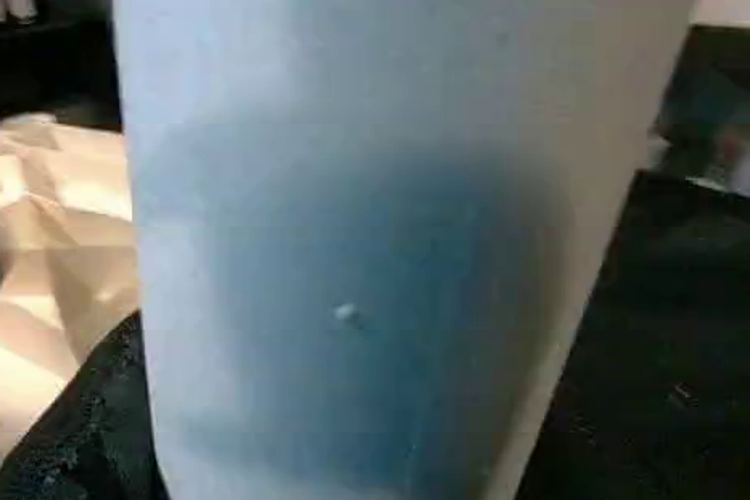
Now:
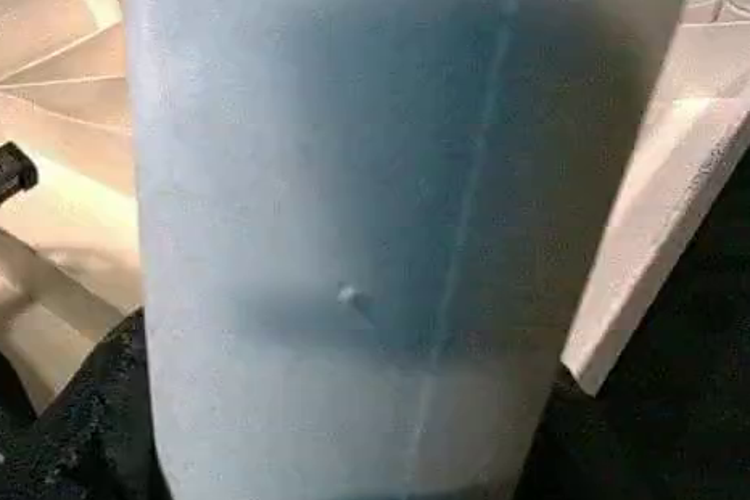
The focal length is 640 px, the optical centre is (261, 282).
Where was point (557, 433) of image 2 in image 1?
on the gripper
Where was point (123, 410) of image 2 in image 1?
on the gripper
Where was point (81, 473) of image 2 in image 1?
on the gripper
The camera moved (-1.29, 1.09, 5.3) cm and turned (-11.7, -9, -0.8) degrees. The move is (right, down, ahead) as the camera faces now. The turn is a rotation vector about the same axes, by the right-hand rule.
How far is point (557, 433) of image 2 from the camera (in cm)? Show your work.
In image 1: it moves with the camera, so can't triangulate
Depth by eye ≈ 7.0 cm
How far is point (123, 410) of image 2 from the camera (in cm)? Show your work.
In image 1: it moves with the camera, so can't triangulate
Depth by eye ≈ 7.3 cm
